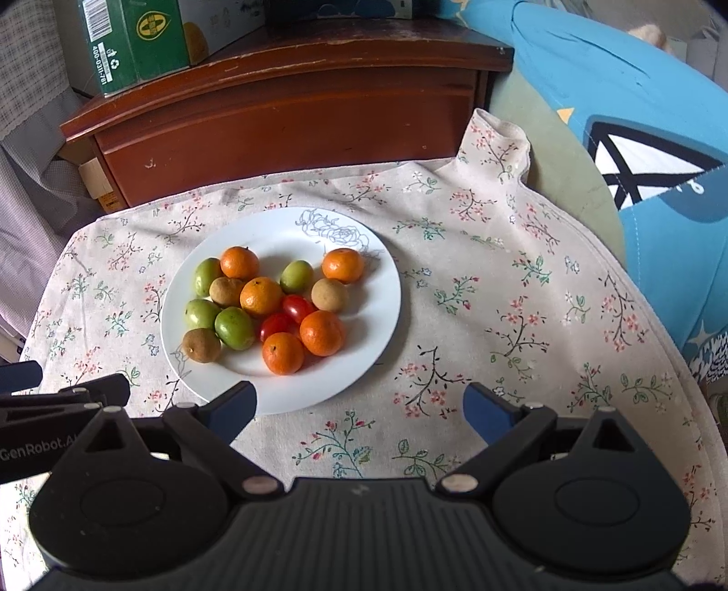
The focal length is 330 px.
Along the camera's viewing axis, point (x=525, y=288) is 27.9 centimetres out.
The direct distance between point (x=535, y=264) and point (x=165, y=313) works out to 34.0 centimetres.
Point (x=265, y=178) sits 35.7 centimetres from the camera.
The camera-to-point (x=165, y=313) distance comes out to 25.8 centimetres.
